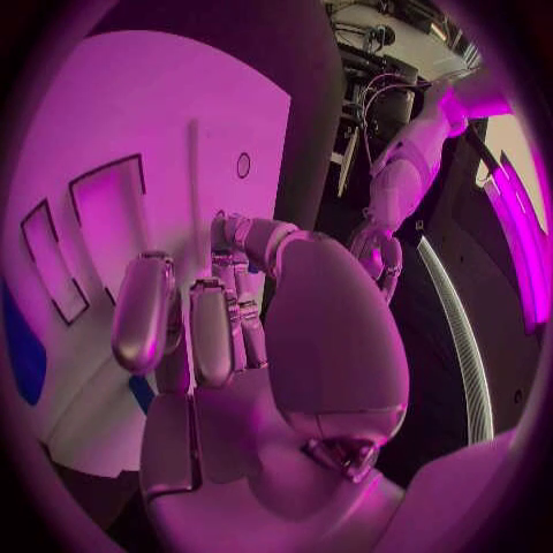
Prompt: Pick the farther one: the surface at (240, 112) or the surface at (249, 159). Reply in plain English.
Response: For the surface at (240, 112) versus the surface at (249, 159), the deeper object is the surface at (249, 159).

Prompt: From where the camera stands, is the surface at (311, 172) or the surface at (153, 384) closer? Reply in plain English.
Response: Of the surface at (311, 172) and the surface at (153, 384), the camera is closer to the surface at (153, 384).

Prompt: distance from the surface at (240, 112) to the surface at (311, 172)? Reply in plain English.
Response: From the surface at (240, 112) to the surface at (311, 172) it is 29.8cm.

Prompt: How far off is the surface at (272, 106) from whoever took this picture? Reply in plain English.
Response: From where the picture was taken, the surface at (272, 106) is about 14.2cm away.

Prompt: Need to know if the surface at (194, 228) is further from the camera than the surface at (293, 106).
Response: no

